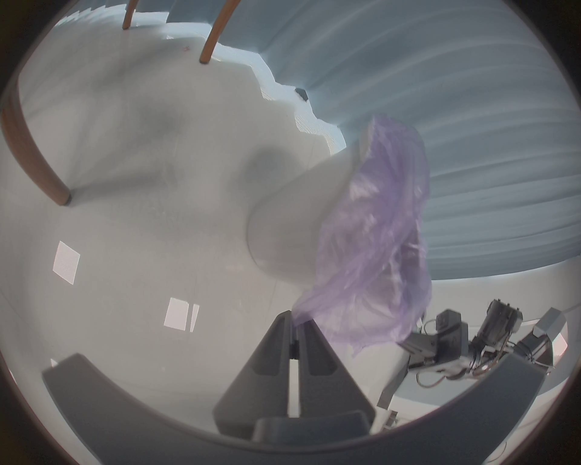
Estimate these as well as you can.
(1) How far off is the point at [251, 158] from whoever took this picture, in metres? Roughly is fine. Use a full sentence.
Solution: The point at [251, 158] sits 0.31 metres from the camera.
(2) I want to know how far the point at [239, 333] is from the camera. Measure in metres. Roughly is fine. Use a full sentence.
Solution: The distance between the lens and the point at [239, 333] is 0.24 metres.
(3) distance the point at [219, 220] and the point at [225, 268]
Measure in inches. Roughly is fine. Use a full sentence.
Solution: A string stretched from the point at [219, 220] to the point at [225, 268] would measure 3 inches.
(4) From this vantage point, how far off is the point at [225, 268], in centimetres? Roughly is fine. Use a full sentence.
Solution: The estimated depth of the point at [225, 268] from the camera is 25 centimetres.
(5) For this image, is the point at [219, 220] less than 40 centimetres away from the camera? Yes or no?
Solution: yes
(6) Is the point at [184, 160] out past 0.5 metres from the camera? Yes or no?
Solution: no
